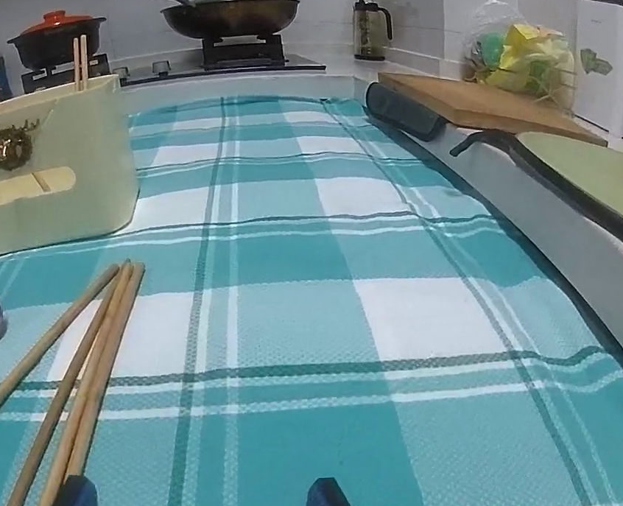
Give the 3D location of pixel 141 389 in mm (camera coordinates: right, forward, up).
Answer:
(-81, 199, -65)

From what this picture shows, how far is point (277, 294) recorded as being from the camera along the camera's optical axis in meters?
0.273

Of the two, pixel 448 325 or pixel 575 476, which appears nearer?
pixel 575 476

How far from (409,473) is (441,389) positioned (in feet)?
0.175

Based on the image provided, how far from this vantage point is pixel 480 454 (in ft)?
0.571

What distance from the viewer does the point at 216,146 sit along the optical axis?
559 millimetres

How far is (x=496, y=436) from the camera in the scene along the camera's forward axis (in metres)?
0.183

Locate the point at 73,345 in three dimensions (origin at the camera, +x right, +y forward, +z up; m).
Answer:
(-0.133, 0.226, -0.049)

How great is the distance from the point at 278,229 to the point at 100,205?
144 mm

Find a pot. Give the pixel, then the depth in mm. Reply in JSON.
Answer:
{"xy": [55, 34], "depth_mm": 853}

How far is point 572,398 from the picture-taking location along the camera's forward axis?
20.5 centimetres

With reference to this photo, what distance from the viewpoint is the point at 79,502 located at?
8.4 cm

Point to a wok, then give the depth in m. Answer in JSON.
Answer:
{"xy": [228, 12], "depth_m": 0.876}

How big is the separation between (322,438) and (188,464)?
0.058m

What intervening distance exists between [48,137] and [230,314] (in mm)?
202

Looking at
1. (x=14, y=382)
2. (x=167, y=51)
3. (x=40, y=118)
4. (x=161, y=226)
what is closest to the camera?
(x=14, y=382)

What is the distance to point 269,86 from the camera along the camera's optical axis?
31.20 inches

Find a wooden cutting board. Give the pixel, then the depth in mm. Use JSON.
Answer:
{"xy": [479, 108], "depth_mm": 458}

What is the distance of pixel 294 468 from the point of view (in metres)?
0.165

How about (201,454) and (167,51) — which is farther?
(167,51)

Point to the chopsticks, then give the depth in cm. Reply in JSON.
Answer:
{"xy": [89, 362], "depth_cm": 20.7}
